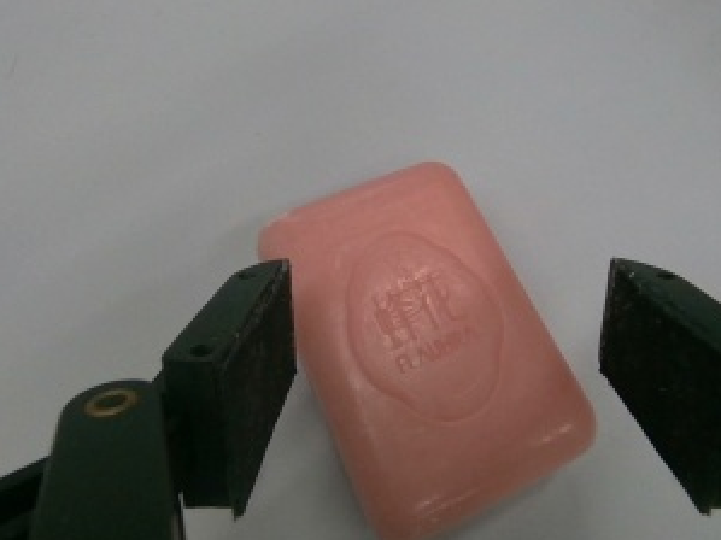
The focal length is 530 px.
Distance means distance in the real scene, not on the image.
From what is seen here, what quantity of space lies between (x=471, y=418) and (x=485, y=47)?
13.1cm

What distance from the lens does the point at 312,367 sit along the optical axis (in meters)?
0.114

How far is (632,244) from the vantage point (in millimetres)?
151

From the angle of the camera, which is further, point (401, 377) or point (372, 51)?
point (372, 51)

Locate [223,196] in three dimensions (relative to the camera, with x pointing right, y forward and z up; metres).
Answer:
(-0.040, 0.155, 0.021)

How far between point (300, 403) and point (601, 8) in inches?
6.87

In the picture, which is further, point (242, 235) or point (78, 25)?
point (78, 25)

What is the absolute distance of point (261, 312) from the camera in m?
0.081

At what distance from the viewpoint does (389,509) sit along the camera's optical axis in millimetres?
103

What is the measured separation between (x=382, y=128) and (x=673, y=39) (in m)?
0.115

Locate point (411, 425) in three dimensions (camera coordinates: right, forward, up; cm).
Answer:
(1.0, 10.5, -3.1)

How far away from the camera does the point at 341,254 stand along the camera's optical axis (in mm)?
119

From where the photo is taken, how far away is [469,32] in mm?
180

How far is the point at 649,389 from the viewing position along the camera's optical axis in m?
0.082

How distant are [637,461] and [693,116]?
11.6 centimetres

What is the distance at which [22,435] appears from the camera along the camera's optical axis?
0.427 ft

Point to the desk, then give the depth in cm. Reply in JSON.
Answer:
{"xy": [124, 121], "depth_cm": 16.3}
